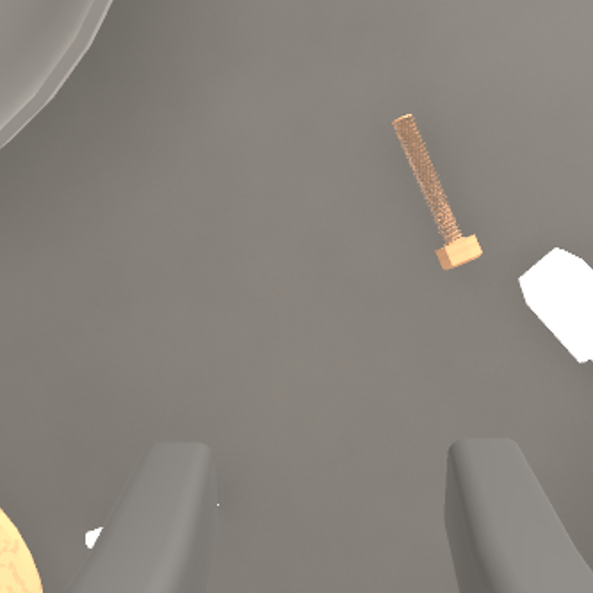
- the bolt located at (x=435, y=198) up/down from approach axis (gripper frame) (centimeters): 0.5 up
- closest to end effector among the plug located at (x=586, y=317) and the spot at pixel (x=410, y=9): plug located at (x=586, y=317)
- L/R of the bolt located at (x=435, y=198) w.r.t. gripper: right
